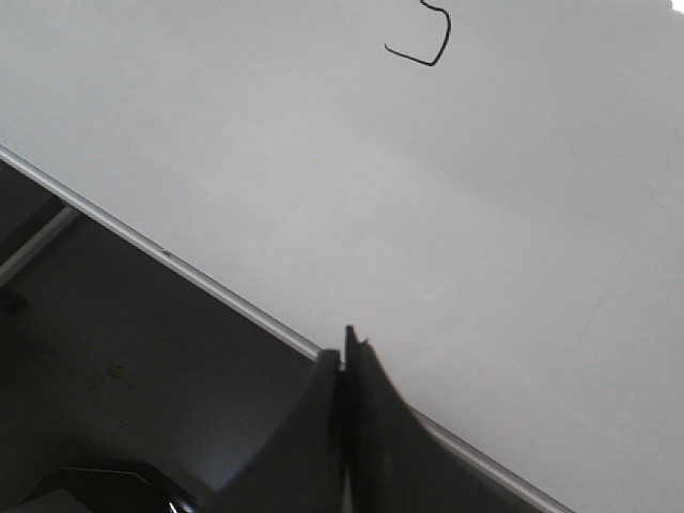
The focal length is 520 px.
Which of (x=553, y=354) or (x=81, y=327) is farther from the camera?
(x=81, y=327)

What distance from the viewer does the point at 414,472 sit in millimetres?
68

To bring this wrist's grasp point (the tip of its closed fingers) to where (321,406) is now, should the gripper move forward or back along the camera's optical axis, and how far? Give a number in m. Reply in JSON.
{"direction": "back", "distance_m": 0.030}

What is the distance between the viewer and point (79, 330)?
123.0cm

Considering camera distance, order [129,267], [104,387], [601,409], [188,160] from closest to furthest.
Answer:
[601,409] < [188,160] < [104,387] < [129,267]

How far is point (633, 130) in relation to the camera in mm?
311

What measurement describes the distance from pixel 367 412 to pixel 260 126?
36.9cm

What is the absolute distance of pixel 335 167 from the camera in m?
0.410

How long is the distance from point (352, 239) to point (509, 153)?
140 mm

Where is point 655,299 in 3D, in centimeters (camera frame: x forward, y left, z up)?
(34.0, -20.3, -3.5)

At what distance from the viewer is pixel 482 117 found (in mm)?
347

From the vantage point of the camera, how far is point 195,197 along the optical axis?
1.592ft

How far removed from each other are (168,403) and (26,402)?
12.07 inches

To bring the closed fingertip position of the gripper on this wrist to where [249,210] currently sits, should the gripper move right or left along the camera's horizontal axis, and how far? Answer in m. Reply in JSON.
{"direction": "left", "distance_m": 0.081}

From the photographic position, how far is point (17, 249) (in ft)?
4.246

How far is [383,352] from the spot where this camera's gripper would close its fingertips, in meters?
0.343

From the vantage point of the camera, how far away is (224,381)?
3.858ft

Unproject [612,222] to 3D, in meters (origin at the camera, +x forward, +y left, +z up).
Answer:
(0.335, -0.173, 0.014)

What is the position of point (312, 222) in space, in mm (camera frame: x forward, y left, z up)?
(438, 22, 18)

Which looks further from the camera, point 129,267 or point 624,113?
point 129,267

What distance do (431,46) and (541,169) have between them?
10.7 cm

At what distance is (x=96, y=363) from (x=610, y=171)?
1.169 metres

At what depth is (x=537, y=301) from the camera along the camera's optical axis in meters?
0.376

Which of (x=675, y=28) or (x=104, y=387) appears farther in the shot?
(x=104, y=387)

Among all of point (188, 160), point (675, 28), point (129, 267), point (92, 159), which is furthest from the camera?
point (129, 267)

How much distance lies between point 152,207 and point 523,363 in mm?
363

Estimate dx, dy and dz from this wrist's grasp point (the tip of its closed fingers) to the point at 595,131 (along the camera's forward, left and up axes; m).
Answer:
(0.204, -0.152, 0.100)
